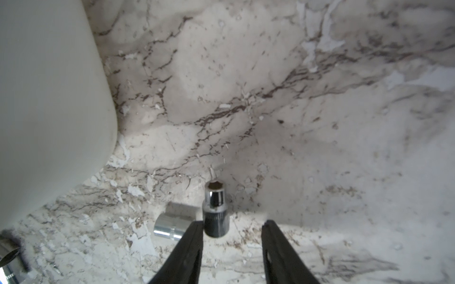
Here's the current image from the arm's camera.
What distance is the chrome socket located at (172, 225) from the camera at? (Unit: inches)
Roughly 4.1 in.
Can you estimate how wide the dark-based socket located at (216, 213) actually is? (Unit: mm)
Just about 16 mm.
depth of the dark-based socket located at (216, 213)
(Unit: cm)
Roughly 9.5 cm from the viewpoint.
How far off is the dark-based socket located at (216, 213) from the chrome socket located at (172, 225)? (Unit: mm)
About 33 mm apart.
